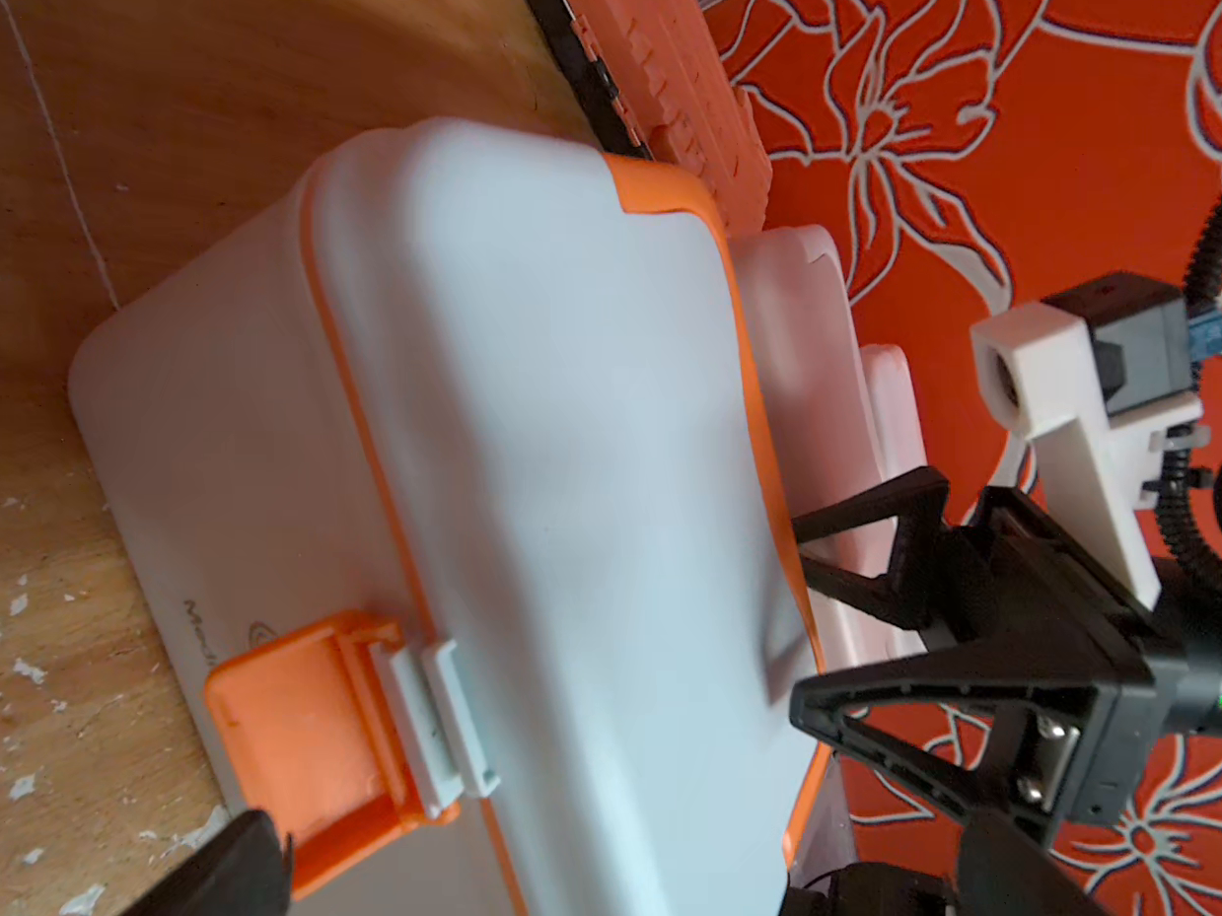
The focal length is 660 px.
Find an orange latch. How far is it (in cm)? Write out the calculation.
Pixel: (301, 710)
Opposite edges: (289, 635), (380, 848)
Apparent size = sqrt((380 - 289)^2 + (848 - 635)^2) = 232 px
Actual size ≈ 4.5 cm
Distance from the camera = focal length * actual size / apparent size = 660 * 4.5 / 232 = 12.8 cm
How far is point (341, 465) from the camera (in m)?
0.134
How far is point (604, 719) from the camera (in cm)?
13.7
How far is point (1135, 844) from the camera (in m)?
0.628
